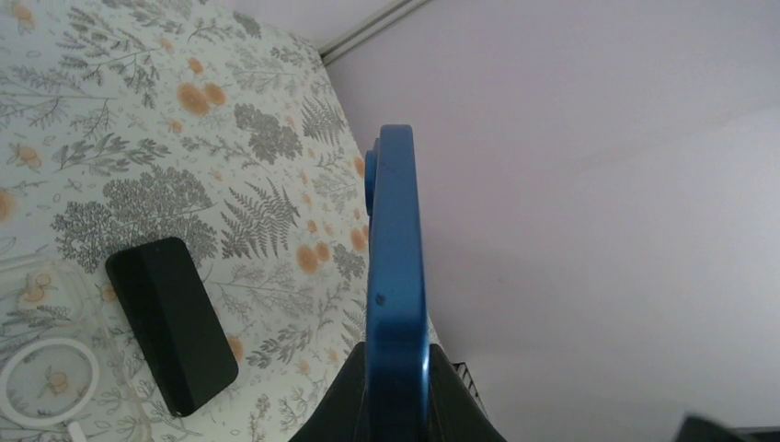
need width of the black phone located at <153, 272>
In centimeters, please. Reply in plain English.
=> The span of the black phone located at <153, 272> from edge to edge is 6.7 cm.
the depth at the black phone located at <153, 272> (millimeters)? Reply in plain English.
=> Seen from the camera, the black phone located at <153, 272> lies at a depth of 338 mm.
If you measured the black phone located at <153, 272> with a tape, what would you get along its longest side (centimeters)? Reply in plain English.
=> From one end to the other, the black phone located at <153, 272> is roughly 14.6 cm.
